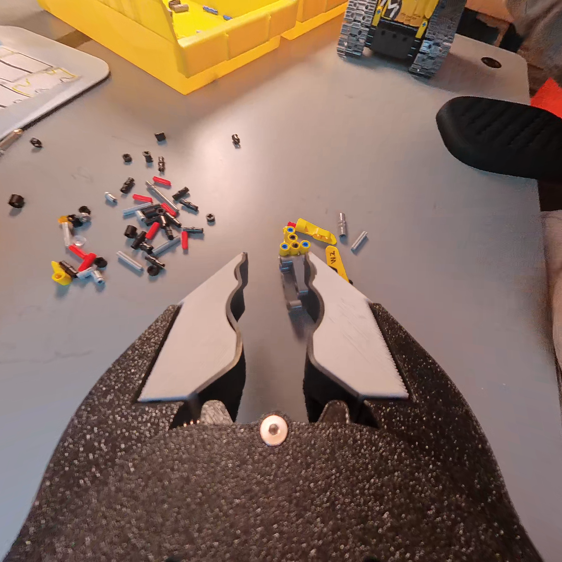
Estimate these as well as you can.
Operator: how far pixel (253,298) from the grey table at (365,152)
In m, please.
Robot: Around 0.219 meters, point to point.
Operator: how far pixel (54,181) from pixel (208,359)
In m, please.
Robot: Around 0.248 meters, point to point.
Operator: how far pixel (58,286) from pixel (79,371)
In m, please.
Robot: Around 0.065 meters, point to point.
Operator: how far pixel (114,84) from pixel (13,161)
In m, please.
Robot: Around 0.143 meters, point to point.
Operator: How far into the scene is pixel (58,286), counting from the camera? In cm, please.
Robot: Maybe 16.9 centimeters.
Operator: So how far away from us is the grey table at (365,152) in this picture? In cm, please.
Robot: Around 27.1 centimeters.
